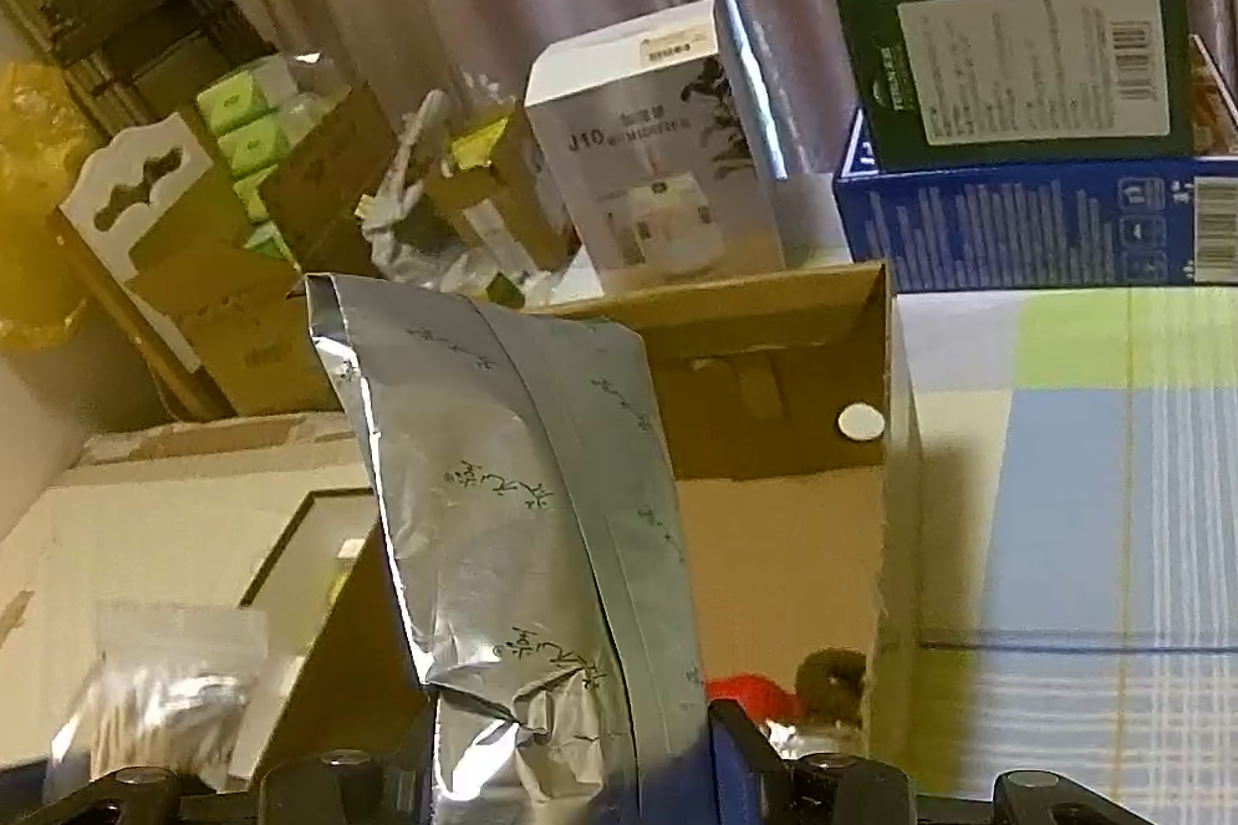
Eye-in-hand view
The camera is 366 mm above the work surface.
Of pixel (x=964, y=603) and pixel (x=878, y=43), pixel (x=964, y=603) is lower.
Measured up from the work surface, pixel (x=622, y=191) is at 101 mm.
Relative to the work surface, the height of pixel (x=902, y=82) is 150 mm.
